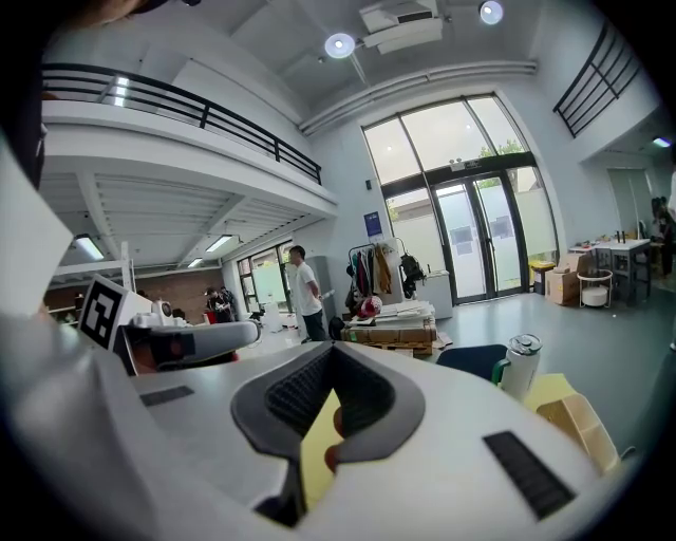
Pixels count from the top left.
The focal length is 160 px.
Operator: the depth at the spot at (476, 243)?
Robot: 244.6 cm
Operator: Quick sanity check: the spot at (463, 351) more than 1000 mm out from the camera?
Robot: no
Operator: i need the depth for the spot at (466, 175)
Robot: 234.0 cm
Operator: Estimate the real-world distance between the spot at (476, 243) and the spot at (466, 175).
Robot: 133.7 cm
